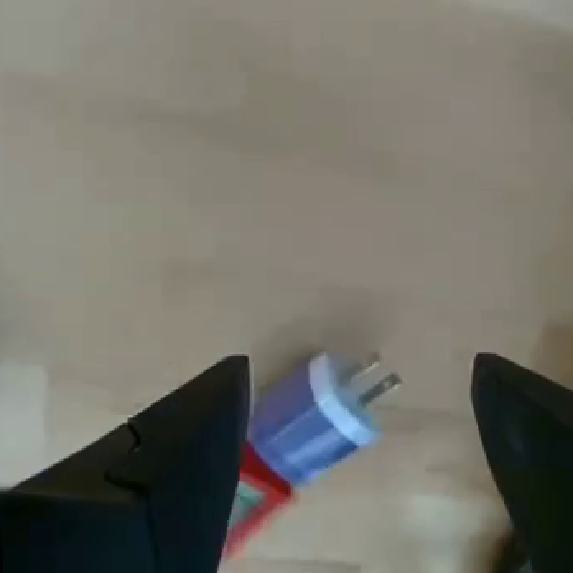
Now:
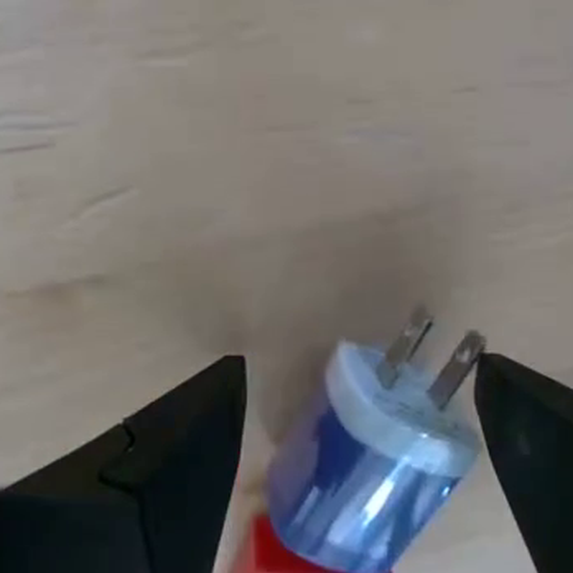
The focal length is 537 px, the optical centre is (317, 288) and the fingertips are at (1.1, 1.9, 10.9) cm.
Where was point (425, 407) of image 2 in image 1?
[355, 403]
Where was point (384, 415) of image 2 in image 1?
[335, 400]
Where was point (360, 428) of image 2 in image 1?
[321, 402]
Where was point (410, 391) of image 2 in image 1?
[352, 394]
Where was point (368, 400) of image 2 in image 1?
[330, 389]
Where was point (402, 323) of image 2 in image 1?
[360, 357]
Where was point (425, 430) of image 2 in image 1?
[352, 415]
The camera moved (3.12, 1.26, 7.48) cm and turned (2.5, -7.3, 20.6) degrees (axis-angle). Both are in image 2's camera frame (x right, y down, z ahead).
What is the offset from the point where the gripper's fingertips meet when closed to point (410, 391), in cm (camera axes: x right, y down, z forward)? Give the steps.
Same point in image 1: (352, 394)
Lens distortion: small
Corrected for the turn = (352, 394) rotated by (-2.5, 7.3, -20.6) degrees = (462, 388)
Disparity in x = 462 - 410 = 52 px
Pixels from centre = 462 - 317 = 145 px
Depth = (focal length · move right - pixels from centre · move ahead) / disparity = (537 · 3.12 - 145 · 7.48) / 52 = (1675.44 - 1084.6) / 52 = 590.84 / 52 = 11.4 cm
Right of the camera = (x - centre x) · depth / focal length = (410 - 317) · 11.4 / 537 = 2.0 cm
Down from the camera = (y - centre y) · depth / focal length = (391 - 288) · 11.4 / 537 = 2.2 cm
From the fingertips = (right, down, depth) - fingertips = (2.0, 2.2, 11.4) - (1.1, 1.9, 10.9) = (0.9, 0.3, 0.5) cm
Would closing now pinch that exact spot? yes
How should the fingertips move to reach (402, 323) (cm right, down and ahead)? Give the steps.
Same point in image 1: (360, 357)
Lens distortion: small
Corrected for the turn = (360, 357) rotated by (-2.5, 7.3, -20.6) degrees = (456, 350)
Disparity in x = 456 - 402 = 54 px
Pixels from centre = 456 - 317 = 139 px
Depth = (focal length · move right - pixels from centre · move ahead) / disparity = (537 · 3.12 - 139 · 7.48) / 54 = (1675.44 - 1039.72) / 54 = 635.72 / 54 = 11.8 cm
Right of the camera = (x - centre x) · depth / focal length = (402 - 317) · 11.8 / 537 = 1.9 cm
Down from the camera = (y - centre y) · depth / focal length = (323 - 288) · 11.8 / 537 = 0.8 cm
From the fingertips = (right, down, depth) - fingertips = (1.9, 0.8, 11.8) - (1.1, 1.9, 10.9) = (0.8, -1.1, 0.9) cm
Would closing now pinch that exact spot? maybe
